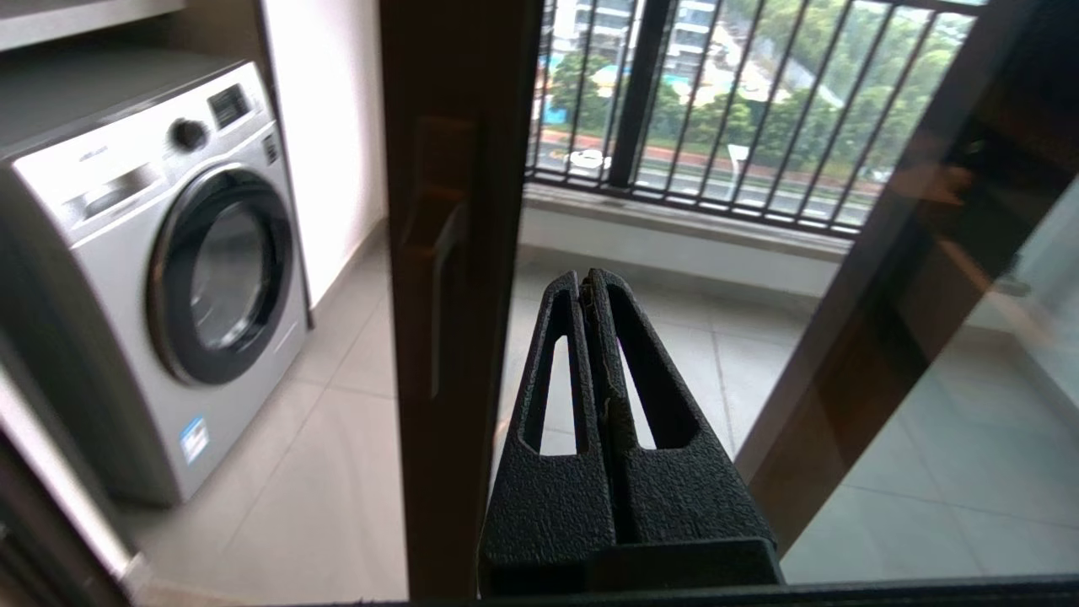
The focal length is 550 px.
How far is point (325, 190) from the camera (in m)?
1.644
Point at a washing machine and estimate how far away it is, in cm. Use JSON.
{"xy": [155, 308], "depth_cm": 96.8}
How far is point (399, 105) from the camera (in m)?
0.313
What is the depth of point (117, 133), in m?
0.882
